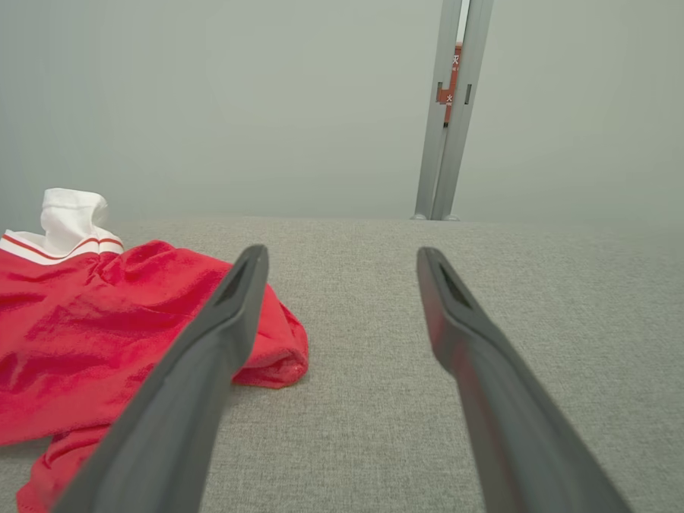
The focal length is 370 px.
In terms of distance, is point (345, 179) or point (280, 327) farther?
point (345, 179)

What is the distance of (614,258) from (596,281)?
0.071 m

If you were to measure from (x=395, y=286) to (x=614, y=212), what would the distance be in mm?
708

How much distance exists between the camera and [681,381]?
25.6cm

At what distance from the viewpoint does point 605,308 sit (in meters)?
0.319

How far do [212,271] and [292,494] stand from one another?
14.3 centimetres

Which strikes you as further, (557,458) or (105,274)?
(105,274)

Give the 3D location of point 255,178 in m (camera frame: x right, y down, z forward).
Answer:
(-0.174, -0.157, 0.737)

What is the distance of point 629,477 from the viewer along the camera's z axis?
0.204 m

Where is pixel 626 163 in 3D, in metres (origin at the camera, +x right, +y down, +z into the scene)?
(0.563, -0.184, 0.734)

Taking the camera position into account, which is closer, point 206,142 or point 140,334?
point 140,334

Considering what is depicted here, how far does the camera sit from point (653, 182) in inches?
29.80

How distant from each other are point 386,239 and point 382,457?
0.246 m

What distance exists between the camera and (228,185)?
0.744 metres

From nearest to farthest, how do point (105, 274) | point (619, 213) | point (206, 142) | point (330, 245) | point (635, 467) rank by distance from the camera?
1. point (635, 467)
2. point (105, 274)
3. point (330, 245)
4. point (206, 142)
5. point (619, 213)

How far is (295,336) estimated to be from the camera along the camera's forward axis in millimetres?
262

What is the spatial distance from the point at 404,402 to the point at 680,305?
275mm

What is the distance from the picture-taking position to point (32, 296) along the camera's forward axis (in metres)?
0.256

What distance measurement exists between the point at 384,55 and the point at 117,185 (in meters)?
0.584

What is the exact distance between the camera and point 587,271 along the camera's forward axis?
367 millimetres

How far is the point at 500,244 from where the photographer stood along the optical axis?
0.415 metres

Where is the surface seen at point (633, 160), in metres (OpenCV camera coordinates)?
(0.575, -0.189, 0.731)

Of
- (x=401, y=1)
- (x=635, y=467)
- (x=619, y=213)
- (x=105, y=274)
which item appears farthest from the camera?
(x=619, y=213)
